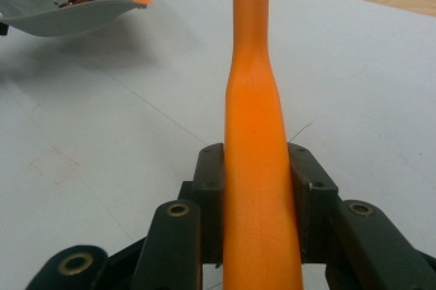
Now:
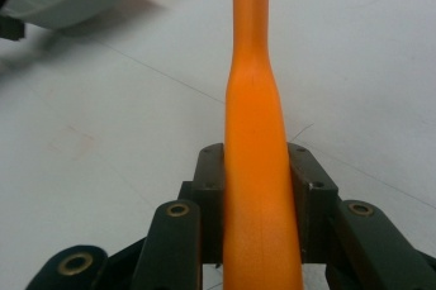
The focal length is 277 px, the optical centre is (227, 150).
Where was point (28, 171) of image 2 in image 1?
[2, 191]
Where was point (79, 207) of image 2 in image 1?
[57, 237]
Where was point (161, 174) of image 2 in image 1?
[148, 214]
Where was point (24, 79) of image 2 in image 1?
[9, 89]
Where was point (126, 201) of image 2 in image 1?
[108, 238]
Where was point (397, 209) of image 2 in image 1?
hidden
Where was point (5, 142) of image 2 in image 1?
out of view
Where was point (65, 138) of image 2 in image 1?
[48, 161]
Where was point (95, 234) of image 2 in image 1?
hidden
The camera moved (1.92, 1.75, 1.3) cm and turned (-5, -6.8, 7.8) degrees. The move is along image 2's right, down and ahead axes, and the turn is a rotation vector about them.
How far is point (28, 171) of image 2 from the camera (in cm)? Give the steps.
In image 1: (2, 191)
Lens distortion: small
With the camera's turn undone = (2, 191) rotated by (5, 6.8, -7.8) degrees = (59, 189)
Parallax in x = 59 - 28 = 31 px
Pixels from centre = 59 - 227 = -168 px
Depth = (focal length × move right - pixels from centre × move ahead) / parallax = (277 × 1.92 - (-168) × 1.3) / 31 = (531.84 - (-218.4)) / 31 = 750.24 / 31 = 24.2 cm
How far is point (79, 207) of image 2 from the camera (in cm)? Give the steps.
In image 1: (57, 237)
Lens distortion: small
With the camera's turn undone = (57, 237) rotated by (5, 6.8, -7.8) degrees = (113, 225)
Parallax in x = 113 - 79 = 34 px
Pixels from centre = 113 - 227 = -114 px
Depth = (focal length × move right - pixels from centre × move ahead) / parallax = (277 × 1.92 - (-114) × 1.3) / 34 = (531.84 - (-148.2)) / 34 = 680.04 / 34 = 20.0 cm
